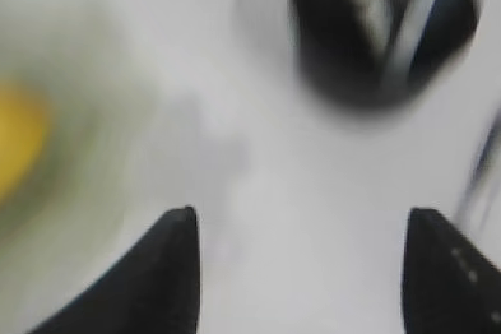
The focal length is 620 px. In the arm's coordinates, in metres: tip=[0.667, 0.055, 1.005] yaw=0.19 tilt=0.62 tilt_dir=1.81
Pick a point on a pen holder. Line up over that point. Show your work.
Pen holder: pixel (339, 64)
Going straight down, the gripper lands at: (305, 249)
Error right in the picture ≈ 0.015 m
Error up in the picture ≈ 0.080 m
Picture right, in the arm's axes = (cos(yaw), sin(yaw)) = (cos(0.19), sin(0.19)) = (0.982, 0.189)
Picture up, in the arm's axes = (-sin(yaw), cos(yaw)) = (-0.189, 0.982)
Move = error right · picture right + error up · picture up = 0.015 · (0.982, 0.189) + 0.080 · (-0.189, 0.982) = (0.000, 0.081) m
Target = tip + move = (0.667, 0.055) + (0.000, 0.081) = (0.667, 0.136) m
Distance to move = √(0.000² + 0.081²) = 0.081 m
Already lined up (within 0.02 m)? 0.081 ≥ 0.02, so no
